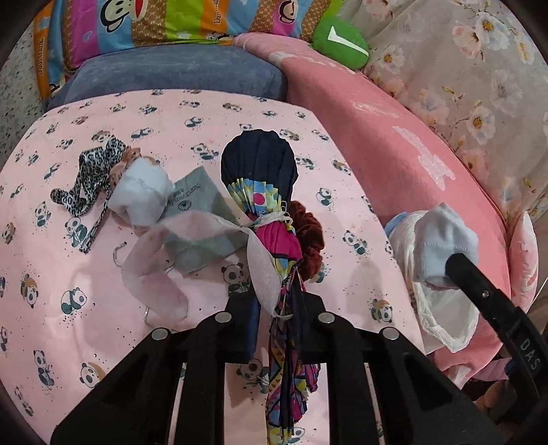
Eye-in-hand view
how far pixel <315, 107> from pixel <268, 243>
In millimetres, please. Tell me briefly. The 3D distance between pixel <315, 107> and pixel <268, 243> comes to 565 millimetres.
distance from camera to pixel <406, 304>? In millimetres, please. Tell me briefly. The camera is separated from pixel <406, 304> by 215 millimetres.
Determine whether pixel <353, 256> is positioned at a distance of less than 100 millimetres from the camera. No.
Now find how far pixel <322, 313> is from pixel <406, 304>. In millimetres, please. Tell me briefly. From pixel <406, 304> to pixel <322, 313> it is 211 millimetres.
